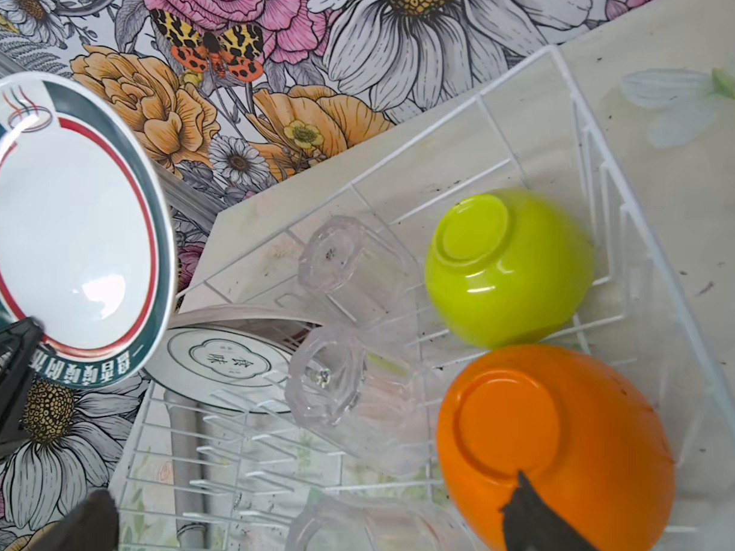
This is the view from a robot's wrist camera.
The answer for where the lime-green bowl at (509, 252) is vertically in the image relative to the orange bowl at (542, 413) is up.
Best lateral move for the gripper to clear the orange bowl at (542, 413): left.
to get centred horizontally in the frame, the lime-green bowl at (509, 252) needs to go left.
